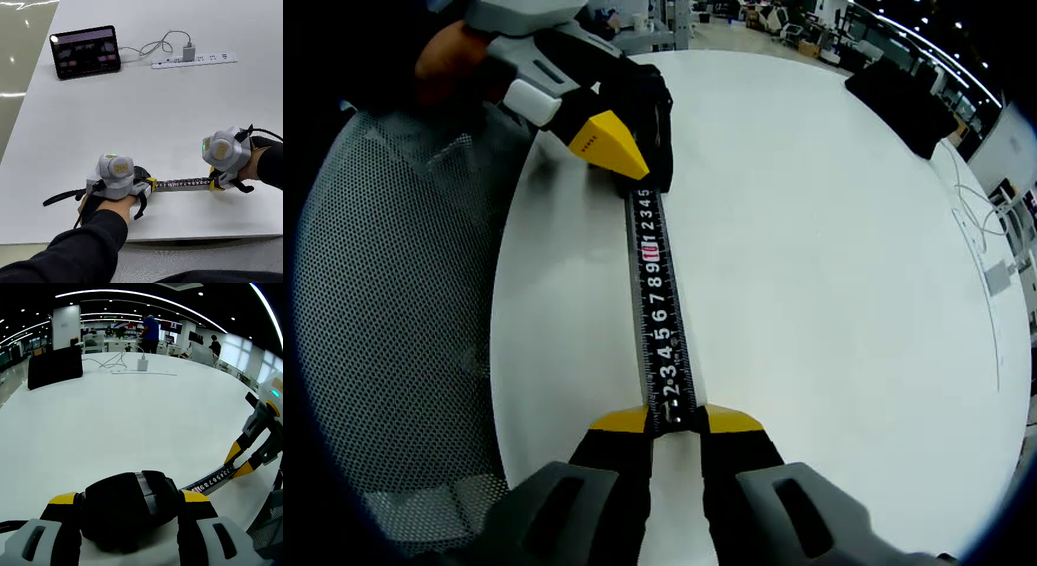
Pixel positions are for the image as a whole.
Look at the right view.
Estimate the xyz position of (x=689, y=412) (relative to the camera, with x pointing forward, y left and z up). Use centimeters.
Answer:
(11.2, -0.9, -6.0)

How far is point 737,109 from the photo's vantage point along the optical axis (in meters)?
0.220

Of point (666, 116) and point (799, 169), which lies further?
point (799, 169)

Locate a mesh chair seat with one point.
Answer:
[414, 296]

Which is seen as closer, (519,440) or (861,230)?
(519,440)

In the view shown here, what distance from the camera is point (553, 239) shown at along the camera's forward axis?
16.6 cm

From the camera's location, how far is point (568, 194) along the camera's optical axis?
0.594 feet

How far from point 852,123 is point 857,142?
6.3cm

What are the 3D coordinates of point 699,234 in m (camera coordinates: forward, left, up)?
(0.161, -0.019, 0.036)

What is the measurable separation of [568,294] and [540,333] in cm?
3.1

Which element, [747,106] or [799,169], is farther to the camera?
[747,106]

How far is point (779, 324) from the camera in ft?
0.453

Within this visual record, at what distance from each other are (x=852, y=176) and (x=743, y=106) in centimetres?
14.5

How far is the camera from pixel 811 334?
13.5 cm

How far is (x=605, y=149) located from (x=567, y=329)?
108 mm

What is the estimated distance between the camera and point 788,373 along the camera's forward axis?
12.8cm

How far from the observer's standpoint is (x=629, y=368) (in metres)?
0.133

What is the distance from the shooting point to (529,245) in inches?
6.54
